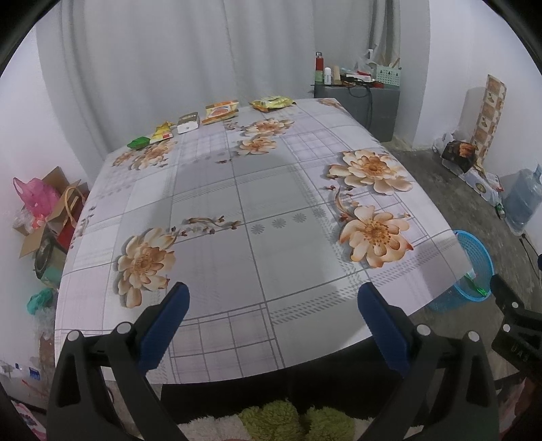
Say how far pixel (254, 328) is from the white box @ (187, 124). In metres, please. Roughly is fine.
Around 0.49 metres.
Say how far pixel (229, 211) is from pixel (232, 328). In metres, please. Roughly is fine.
Around 0.14 metres.
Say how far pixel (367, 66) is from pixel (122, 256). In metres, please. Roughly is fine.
Around 1.50 metres.
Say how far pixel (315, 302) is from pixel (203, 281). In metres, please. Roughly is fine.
Around 0.11 metres.
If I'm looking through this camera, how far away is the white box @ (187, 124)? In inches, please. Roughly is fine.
Around 18 inches.
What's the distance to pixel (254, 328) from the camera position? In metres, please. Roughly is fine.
Around 0.16 metres.
